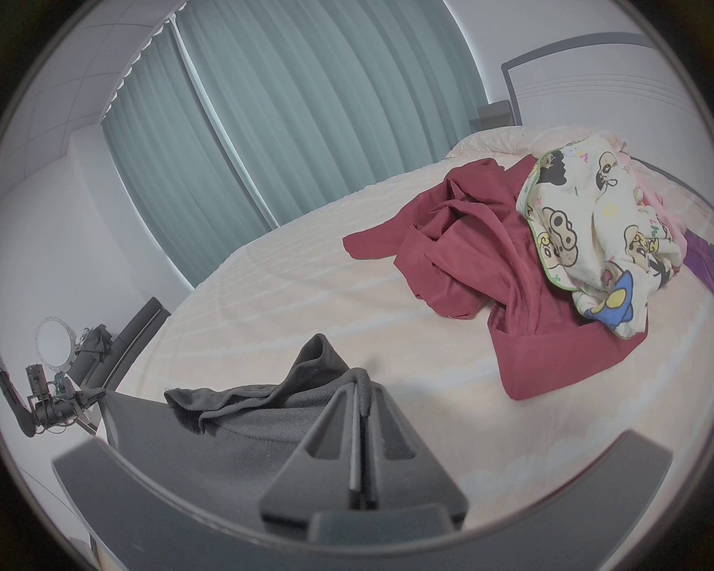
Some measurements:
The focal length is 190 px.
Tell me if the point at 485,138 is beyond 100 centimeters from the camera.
no

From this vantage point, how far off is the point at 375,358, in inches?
About 6.7 inches from the camera.

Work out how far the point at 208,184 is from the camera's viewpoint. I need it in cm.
I'd estimate 126.2 centimeters.

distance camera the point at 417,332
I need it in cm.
About 17.4 centimeters.

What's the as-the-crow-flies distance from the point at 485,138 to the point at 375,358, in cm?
Close to 94.6 centimeters.

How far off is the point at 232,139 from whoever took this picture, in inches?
The point at 232,139 sits about 41.9 inches away.

